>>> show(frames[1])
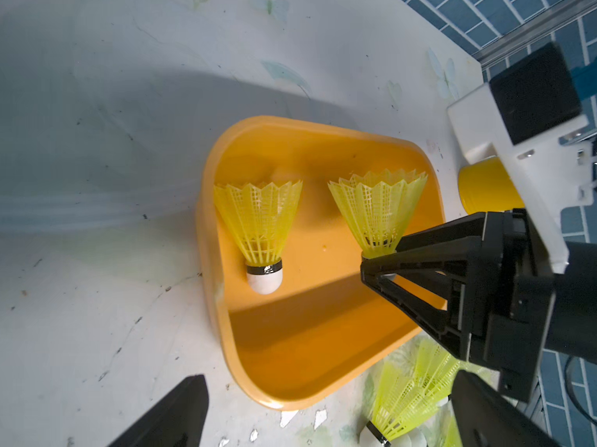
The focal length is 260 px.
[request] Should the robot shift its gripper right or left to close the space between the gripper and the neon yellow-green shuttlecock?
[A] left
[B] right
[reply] [B] right
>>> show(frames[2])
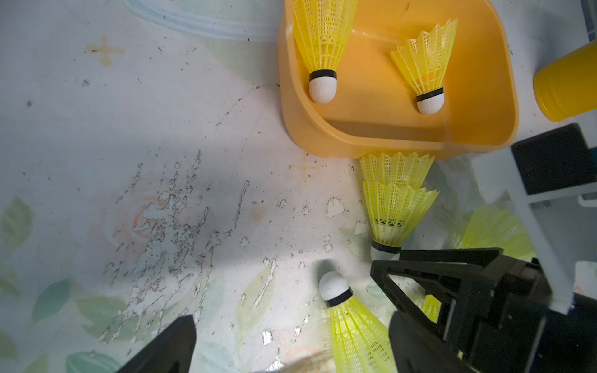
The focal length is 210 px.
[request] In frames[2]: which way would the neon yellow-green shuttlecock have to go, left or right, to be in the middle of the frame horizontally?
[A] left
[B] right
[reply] [A] left
